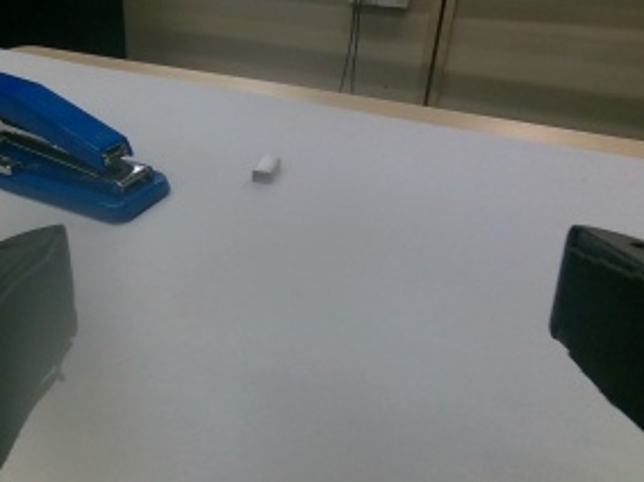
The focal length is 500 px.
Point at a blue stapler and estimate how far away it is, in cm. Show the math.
Position in the image: (53, 158)
Edge pixels: (50, 201), (78, 107)
Size in the image = √((78 − 50)² + (201 − 107)²) = 98 px
Actual size ≈ 5.8 cm
Distance from the camera = focal length × actual size ÷ size in the image = 500 × 5.8 ÷ 98 = 29.6 cm
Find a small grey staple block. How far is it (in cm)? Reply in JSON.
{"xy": [267, 169], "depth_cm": 31.9}
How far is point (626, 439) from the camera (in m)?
0.16
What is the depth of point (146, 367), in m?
0.19
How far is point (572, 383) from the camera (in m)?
0.18
